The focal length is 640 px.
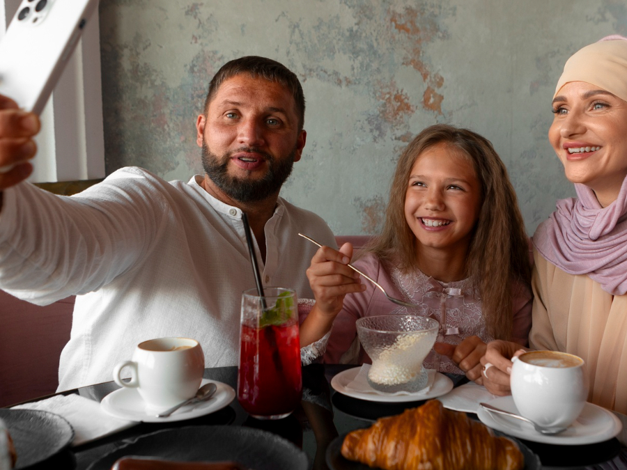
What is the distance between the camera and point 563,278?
1651 millimetres

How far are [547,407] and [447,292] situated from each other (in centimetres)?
99

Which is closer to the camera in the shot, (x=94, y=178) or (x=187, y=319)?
(x=187, y=319)

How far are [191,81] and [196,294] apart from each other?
1519mm

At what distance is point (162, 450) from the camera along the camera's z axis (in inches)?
34.1

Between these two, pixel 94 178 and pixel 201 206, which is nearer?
pixel 201 206

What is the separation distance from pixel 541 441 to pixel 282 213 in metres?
1.12

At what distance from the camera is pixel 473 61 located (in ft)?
9.46

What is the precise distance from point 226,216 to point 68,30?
95cm

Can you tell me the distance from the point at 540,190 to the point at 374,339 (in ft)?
6.93

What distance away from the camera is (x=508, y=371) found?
114cm

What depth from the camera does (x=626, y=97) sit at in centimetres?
148

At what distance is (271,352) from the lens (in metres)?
1.04

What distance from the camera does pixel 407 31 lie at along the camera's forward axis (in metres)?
2.86

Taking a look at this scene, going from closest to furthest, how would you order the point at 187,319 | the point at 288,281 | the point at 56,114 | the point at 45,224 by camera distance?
the point at 45,224 < the point at 187,319 < the point at 288,281 < the point at 56,114

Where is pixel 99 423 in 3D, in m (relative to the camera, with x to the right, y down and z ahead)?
(-0.33, 0.29, 1.02)

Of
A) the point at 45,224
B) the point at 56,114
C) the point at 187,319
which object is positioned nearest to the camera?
the point at 45,224

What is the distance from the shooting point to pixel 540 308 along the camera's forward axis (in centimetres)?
174

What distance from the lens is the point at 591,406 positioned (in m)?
1.08

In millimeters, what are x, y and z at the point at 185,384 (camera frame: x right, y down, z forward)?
(-197, 231, 1012)

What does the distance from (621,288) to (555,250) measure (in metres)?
0.24

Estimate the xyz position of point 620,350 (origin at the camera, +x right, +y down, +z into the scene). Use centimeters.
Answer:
(74, 28, 149)

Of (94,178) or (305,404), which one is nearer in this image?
(305,404)
